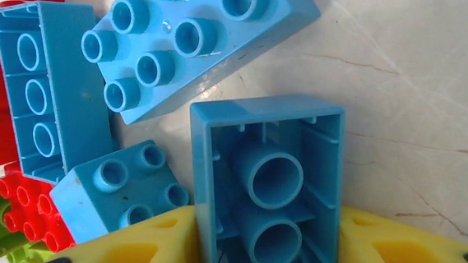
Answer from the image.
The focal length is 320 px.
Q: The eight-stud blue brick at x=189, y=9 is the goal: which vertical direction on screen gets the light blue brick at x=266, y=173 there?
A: up
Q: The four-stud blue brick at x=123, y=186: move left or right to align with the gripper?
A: right
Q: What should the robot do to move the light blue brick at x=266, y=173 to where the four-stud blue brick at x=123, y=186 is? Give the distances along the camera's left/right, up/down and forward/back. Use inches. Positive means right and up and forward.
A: -1.7, -0.3, 0.7
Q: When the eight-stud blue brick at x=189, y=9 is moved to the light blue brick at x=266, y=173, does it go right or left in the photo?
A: right
